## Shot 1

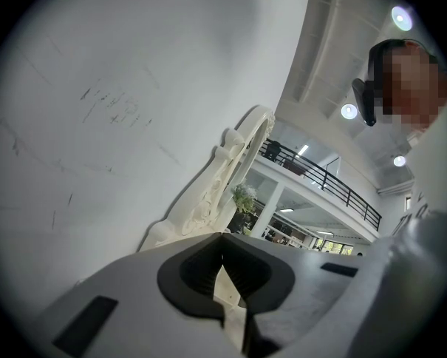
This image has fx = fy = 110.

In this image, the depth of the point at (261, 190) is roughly 4.578 m.
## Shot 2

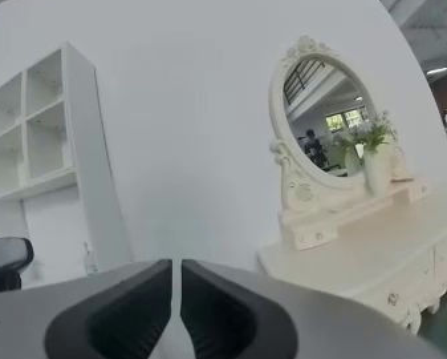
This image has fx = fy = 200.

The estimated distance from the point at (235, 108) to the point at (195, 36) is 0.451 m.
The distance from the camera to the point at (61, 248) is 0.847 m.
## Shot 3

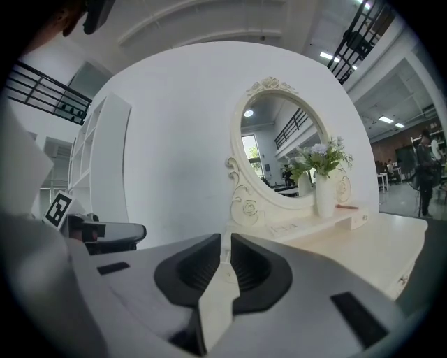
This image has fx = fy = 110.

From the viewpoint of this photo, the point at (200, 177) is 0.514 m away.
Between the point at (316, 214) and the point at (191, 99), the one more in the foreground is the point at (316, 214).
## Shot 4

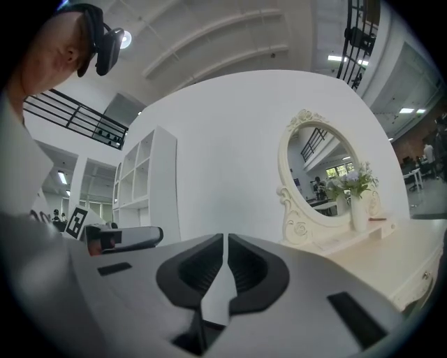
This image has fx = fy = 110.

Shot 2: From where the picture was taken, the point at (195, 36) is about 0.878 m away.
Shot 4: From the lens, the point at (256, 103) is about 0.739 m away.
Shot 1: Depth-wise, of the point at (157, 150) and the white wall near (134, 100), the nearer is the white wall near (134, 100).
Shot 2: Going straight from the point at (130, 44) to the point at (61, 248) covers 1.207 m.
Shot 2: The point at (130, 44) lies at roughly 0.866 m from the camera.
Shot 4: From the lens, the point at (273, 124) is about 0.649 m away.
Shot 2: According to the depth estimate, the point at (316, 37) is 0.896 m from the camera.
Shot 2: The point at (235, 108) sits 0.882 m from the camera.
